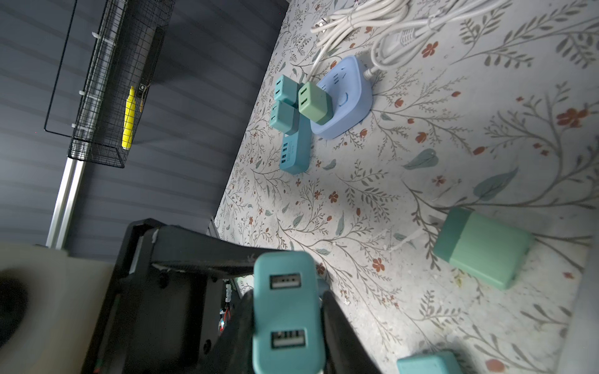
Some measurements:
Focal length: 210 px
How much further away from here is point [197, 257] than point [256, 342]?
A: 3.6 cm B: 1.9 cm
A
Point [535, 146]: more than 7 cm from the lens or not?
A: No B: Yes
B
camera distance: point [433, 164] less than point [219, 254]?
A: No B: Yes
A
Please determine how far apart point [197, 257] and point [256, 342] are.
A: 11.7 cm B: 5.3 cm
B
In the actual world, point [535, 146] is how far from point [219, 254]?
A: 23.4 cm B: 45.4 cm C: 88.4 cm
A
